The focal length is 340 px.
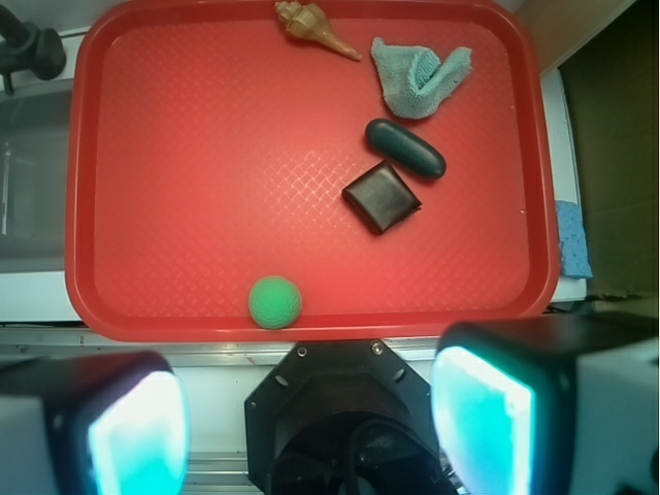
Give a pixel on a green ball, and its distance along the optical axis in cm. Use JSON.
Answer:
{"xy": [276, 302], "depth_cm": 24.8}

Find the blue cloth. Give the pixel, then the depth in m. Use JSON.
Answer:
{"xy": [419, 77], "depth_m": 0.253}

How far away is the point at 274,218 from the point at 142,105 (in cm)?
15.5

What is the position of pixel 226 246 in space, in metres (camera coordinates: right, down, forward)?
(-0.073, -0.005, 0.284)

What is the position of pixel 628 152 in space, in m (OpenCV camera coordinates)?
(0.254, -0.081, 0.248)

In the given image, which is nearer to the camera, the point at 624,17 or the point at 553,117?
the point at 624,17

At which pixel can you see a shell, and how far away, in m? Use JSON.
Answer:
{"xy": [316, 29], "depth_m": 0.284}

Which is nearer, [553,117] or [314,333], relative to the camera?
[314,333]

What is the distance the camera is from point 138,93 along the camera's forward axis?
0.29 metres

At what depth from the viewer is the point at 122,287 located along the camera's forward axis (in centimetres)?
28.1

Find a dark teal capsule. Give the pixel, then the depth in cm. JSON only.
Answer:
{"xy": [405, 146], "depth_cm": 27.1}

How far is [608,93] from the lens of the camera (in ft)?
0.85

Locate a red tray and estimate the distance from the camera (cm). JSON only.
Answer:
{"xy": [206, 155], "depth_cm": 28.9}

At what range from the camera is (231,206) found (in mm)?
287

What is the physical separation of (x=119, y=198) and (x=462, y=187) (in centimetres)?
29.7

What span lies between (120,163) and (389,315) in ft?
0.87

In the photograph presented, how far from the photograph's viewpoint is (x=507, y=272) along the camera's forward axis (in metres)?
0.29

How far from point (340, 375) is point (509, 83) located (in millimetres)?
301

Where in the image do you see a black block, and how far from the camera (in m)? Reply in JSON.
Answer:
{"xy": [382, 197], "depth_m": 0.268}

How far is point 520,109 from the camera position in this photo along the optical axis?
0.29m

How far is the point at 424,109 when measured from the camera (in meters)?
0.27

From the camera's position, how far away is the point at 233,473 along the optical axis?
10.79 inches
